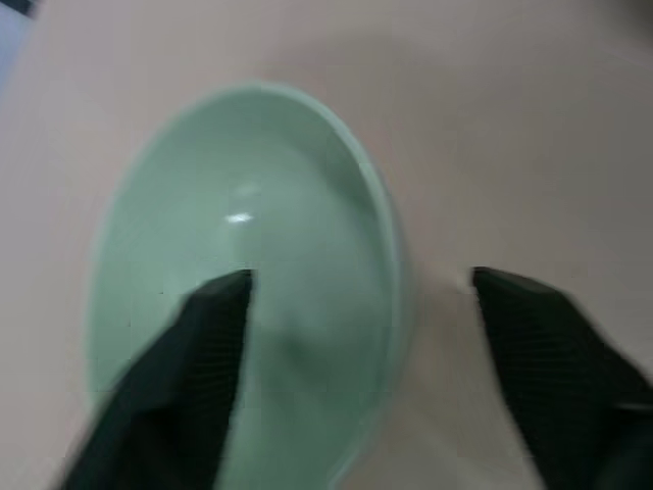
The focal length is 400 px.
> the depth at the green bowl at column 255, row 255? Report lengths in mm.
163
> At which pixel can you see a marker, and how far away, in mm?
Marker not found
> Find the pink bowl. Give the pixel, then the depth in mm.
Pink bowl not visible
